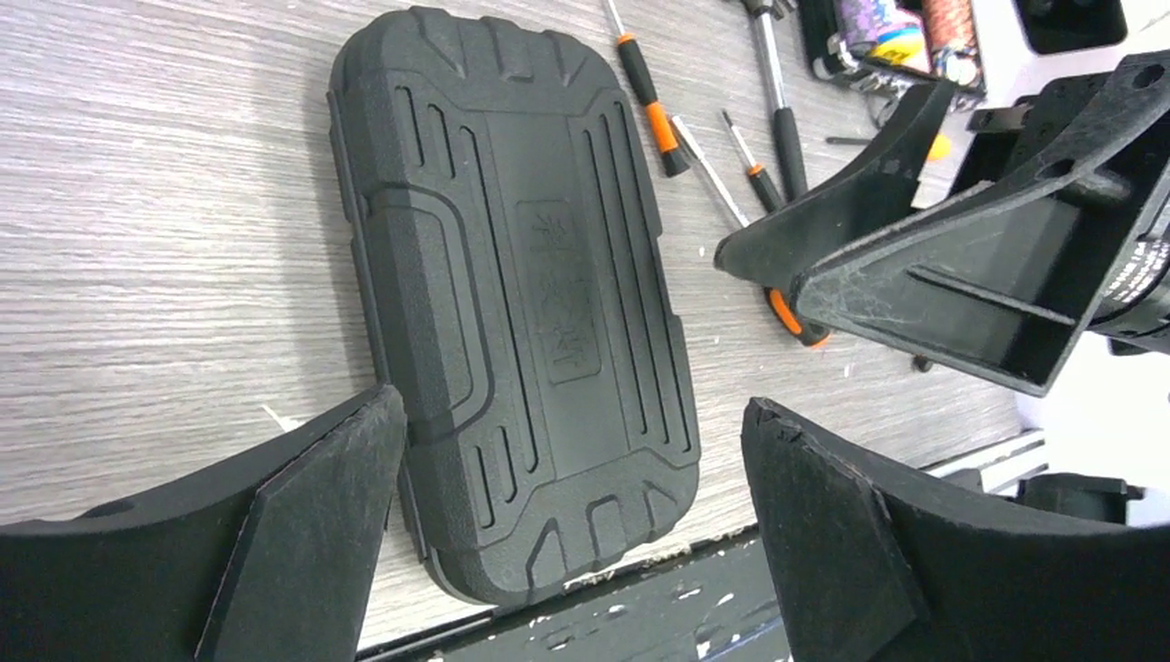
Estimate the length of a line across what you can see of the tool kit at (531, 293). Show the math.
Real span: about 13.9 cm
Edges: (367, 326), (661, 268)
Apparent span = sqrt((661 - 367)^2 + (326 - 268)^2) = 300 px
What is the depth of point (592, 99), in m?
0.28
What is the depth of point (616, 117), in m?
0.29
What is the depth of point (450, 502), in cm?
22.4
